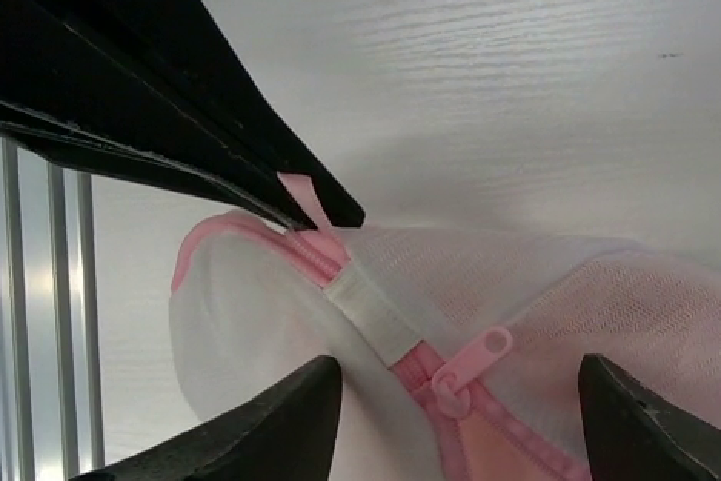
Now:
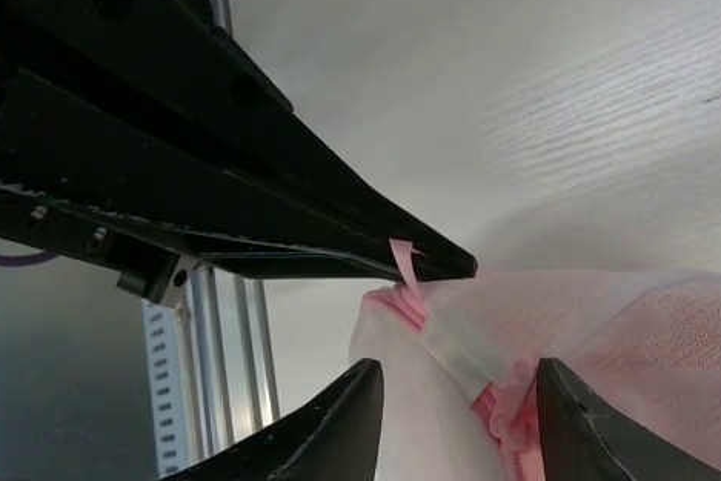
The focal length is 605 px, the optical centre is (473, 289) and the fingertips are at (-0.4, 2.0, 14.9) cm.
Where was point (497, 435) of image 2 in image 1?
[426, 399]
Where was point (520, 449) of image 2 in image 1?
[461, 416]
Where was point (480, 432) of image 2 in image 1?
[399, 393]
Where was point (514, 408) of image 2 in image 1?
[468, 377]
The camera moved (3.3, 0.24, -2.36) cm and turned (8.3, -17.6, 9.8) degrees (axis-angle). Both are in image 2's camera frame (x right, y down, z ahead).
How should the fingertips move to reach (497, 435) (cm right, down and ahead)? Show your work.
In image 1: (426, 399)
Lens distortion: small
Corrected for the turn = (426, 399) rotated by (-8.3, 17.6, -9.8) degrees = (645, 488)
Disparity in x = 645 - 497 = 148 px
Pixels from centre = 645 - 473 = 172 px
Depth = (focal length * move right - pixels from centre * move ahead) / disparity = (605 * 3.3 - 172 * (-2.36)) / 148 = (1996.5 - (-405.92)) / 148 = 2402.42 / 148 = 16.2 cm
Right of the camera = (x - centre x) * depth / focal length = (497 - 473) * 16.2 / 605 = 0.6 cm
Down from the camera = (y - centre y) * depth / focal length = (435 - 289) * 16.2 / 605 = 3.9 cm
From the fingertips = (right, down, depth) - fingertips = (0.6, 3.9, 16.2) - (-0.4, 2.0, 14.9) = (1.0, 1.9, 1.3) cm
Between the fingers? no
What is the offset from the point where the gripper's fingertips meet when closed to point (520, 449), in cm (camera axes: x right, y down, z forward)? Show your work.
In image 1: (461, 416)
Lens distortion: small
Corrected for the turn = (461, 416) rotated by (-8.3, 17.6, -9.8) degrees = (687, 503)
Disparity in x = 687 - 520 = 167 px
Pixels from centre = 687 - 473 = 214 px
Depth = (focal length * move right - pixels from centre * move ahead) / disparity = (605 * 3.3 - 214 * (-2.36)) / 167 = (1996.5 - (-505.04)) / 167 = 2501.54 / 167 = 15.0 cm
Right of the camera = (x - centre x) * depth / focal length = (520 - 473) * 15.0 / 605 = 1.2 cm
Down from the camera = (y - centre y) * depth / focal length = (449 - 289) * 15.0 / 605 = 4.0 cm
From the fingertips = (right, down, depth) - fingertips = (1.2, 4.0, 15.0) - (-0.4, 2.0, 14.9) = (1.6, 2.0, 0.1) cm
Between the fingers? maybe
